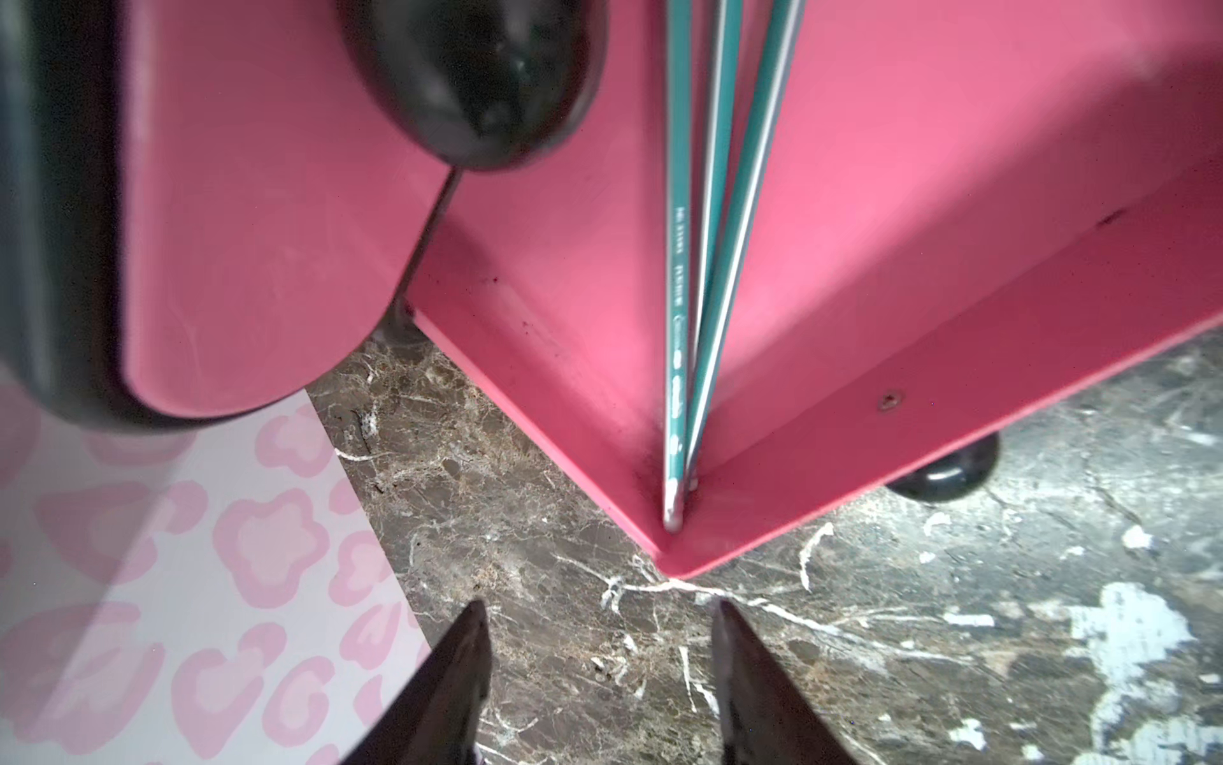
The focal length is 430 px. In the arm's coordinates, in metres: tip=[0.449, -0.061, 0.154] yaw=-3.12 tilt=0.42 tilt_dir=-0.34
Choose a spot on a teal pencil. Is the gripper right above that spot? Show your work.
Teal pencil: pixel (669, 519)
Going straight down, the gripper lands at: (667, 482)
Offset right in the image ≈ 0.002 m
Offset up in the image ≈ -0.015 m
Image right, in the arm's axes = (cos(yaw), sin(yaw)) = (cos(-3.12), sin(-3.12)) = (-1.000, -0.022)
Image up, in the arm's axes = (-sin(yaw), cos(yaw)) = (0.022, -1.000)
Move = offset right × image right + offset up × image up = 0.002 × (-1.000, -0.022) + (-0.015) × (0.022, -1.000) = (-0.002, 0.015) m
New position = tip + move = (0.449, -0.061) + (-0.002, 0.015) = (0.447, -0.046) m
Length of the move = √((-0.002)² + 0.015²) = 0.015 m
Lined up (within 0.02 m)? 0.015 < 0.02, so yes
